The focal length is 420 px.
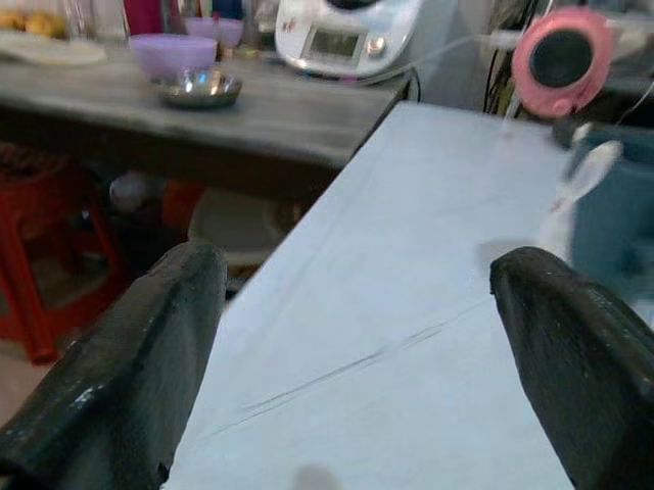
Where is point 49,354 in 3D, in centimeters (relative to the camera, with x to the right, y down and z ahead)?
(-67.7, 28.3, 101.8)

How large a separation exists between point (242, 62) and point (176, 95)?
1.271 feet

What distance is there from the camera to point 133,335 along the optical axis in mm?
62

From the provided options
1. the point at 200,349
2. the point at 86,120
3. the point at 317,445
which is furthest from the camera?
the point at 86,120

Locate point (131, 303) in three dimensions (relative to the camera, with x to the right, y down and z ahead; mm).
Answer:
(-32, 11, 68)

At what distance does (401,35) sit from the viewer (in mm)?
784

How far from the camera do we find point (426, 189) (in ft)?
1.36

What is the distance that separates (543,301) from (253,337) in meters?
0.16

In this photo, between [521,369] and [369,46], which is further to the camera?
[369,46]

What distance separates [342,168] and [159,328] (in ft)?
1.42

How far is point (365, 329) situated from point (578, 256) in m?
0.14

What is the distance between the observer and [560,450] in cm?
7.6

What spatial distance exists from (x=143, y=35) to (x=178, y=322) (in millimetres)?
1192

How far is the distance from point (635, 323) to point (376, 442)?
0.13m

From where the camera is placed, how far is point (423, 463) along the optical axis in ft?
0.53

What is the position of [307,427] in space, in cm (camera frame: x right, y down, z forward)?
(-0.8, 7.8, 17.3)

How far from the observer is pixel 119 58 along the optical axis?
0.85 m

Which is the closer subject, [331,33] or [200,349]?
[200,349]

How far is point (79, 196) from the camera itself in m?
0.97

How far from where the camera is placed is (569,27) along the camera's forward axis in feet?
2.02

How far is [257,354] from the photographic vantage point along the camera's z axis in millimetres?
206

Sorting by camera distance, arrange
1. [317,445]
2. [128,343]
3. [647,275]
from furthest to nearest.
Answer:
[647,275] > [317,445] > [128,343]

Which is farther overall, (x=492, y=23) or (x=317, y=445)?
(x=492, y=23)
